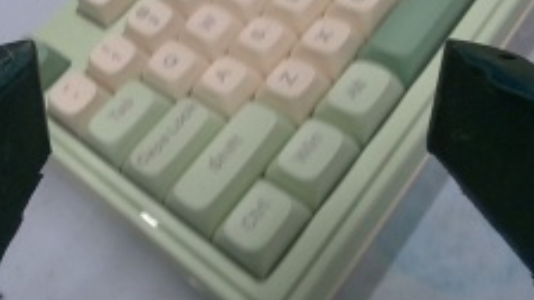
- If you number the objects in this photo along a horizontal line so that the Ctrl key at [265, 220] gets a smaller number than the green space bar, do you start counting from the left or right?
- left
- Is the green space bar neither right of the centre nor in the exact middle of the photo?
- no
